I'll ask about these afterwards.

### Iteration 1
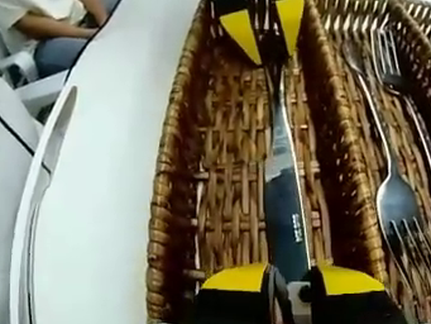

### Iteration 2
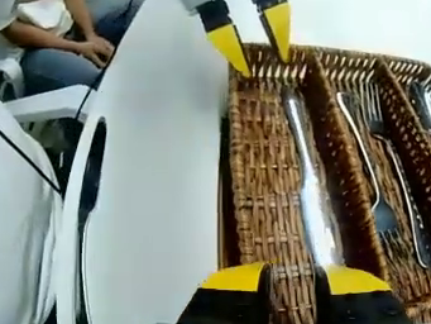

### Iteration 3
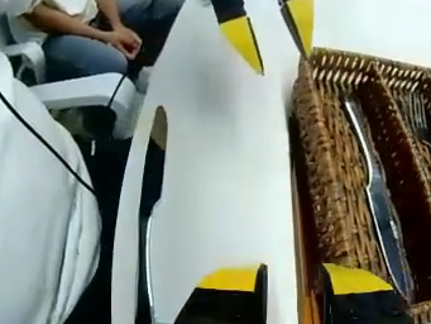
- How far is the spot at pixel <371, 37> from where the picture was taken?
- 0.351 m, roughly.
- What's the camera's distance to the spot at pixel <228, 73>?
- Close to 0.297 m.
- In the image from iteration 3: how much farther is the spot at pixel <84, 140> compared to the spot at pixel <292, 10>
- The spot at pixel <84, 140> sits 0.249 m further back.
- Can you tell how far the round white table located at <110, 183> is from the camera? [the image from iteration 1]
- That's 0.177 m.
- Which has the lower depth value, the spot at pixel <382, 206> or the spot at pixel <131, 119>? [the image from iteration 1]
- That's the spot at pixel <382, 206>.
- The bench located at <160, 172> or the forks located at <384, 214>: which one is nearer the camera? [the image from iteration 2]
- The forks are nearer.
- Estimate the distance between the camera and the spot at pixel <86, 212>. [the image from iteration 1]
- Roughly 0.169 m.
